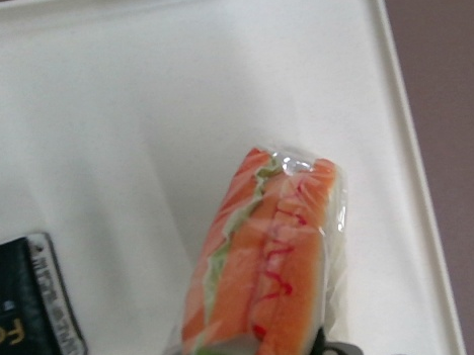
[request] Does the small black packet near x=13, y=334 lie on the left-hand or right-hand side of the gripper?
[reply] left
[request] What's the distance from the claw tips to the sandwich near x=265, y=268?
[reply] roughly 2.1 inches
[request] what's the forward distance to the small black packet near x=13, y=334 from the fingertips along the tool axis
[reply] roughly 1.0 inches
